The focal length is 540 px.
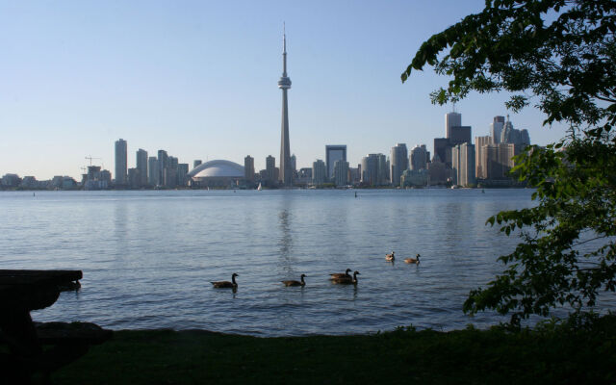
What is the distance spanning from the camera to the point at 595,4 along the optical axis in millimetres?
7504

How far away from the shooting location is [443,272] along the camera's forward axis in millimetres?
24688

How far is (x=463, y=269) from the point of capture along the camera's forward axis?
25344mm

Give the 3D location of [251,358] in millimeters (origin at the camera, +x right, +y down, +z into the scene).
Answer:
(-968, 2855, 9211)

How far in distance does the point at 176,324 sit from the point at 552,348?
10540 millimetres

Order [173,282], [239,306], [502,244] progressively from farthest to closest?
[502,244]
[173,282]
[239,306]

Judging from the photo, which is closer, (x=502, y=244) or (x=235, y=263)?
(x=235, y=263)

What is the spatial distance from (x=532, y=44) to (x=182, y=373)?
7080 millimetres

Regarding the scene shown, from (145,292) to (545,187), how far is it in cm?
1647

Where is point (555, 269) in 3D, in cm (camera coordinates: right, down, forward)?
(374, 115, 808)

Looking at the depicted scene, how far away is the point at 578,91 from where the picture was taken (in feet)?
24.1

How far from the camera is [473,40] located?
6566mm

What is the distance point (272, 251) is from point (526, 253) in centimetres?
2598

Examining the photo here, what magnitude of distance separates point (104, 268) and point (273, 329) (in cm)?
1567

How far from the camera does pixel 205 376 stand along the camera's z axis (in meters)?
7.98

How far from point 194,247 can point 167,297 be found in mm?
16578

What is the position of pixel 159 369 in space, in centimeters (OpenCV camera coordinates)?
(-236, 281, 852)

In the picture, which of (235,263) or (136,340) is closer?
(136,340)

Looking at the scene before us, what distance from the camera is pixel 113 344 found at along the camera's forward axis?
34.9 feet

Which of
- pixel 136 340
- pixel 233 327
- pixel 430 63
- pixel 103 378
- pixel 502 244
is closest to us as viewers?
pixel 430 63

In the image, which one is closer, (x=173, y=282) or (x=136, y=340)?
(x=136, y=340)

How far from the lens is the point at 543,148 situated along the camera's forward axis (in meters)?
8.05

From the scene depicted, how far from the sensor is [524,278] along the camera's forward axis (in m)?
8.06
